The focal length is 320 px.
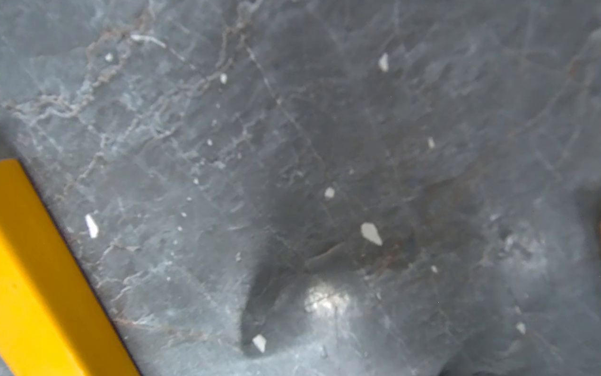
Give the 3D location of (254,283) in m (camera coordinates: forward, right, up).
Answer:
(0.095, -0.013, -0.027)

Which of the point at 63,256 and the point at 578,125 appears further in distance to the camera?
the point at 63,256

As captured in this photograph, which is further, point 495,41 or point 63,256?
point 63,256

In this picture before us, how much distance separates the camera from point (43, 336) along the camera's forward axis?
10.1cm

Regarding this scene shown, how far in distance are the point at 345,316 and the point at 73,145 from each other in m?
0.089

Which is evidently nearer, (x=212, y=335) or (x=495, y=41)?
(x=495, y=41)

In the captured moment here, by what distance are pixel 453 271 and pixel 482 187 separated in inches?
0.86

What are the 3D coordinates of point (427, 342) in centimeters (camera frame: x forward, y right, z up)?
(8.5, 3.7, -4.1)

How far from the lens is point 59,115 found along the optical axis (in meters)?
0.096

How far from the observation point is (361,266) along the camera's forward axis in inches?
3.33

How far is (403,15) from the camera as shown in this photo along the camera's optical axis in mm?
67

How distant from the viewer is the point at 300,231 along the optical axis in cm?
8.7

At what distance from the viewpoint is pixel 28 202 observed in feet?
0.337

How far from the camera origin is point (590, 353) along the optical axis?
73 millimetres

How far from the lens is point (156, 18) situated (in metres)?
0.082

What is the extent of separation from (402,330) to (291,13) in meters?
0.081

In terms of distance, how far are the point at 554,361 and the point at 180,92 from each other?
0.119m

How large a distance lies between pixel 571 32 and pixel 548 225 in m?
0.038

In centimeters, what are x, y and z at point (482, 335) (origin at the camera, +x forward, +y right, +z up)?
(8.0, 5.0, -3.8)

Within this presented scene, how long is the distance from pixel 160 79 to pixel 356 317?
7.8cm

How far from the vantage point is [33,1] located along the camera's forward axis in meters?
0.089
